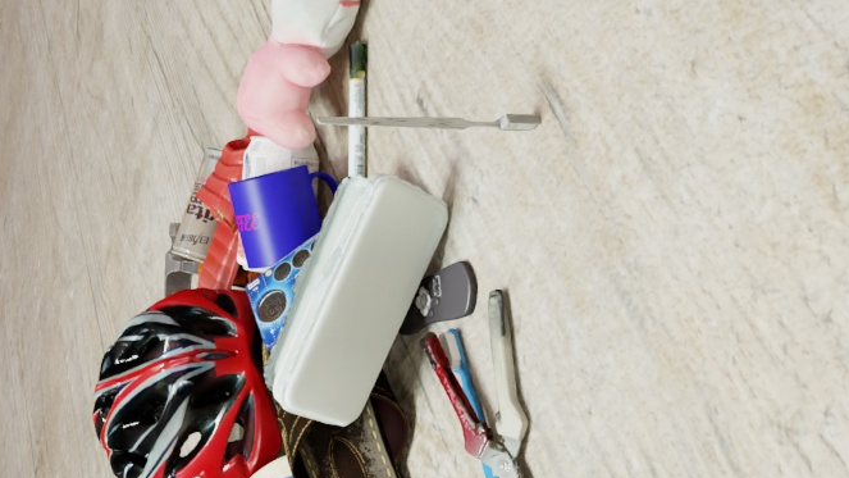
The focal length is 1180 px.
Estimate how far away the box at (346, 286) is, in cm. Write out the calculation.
Opposite edges: (404, 179), (297, 415)
True size: about 21.9 cm
Size in the image = sqrt((404 - 297)^2 + (415 - 179)^2) = 259 px
Depth = focal length * true size / size in the image = 1180 * 21.9 / 259 = 99.8 cm
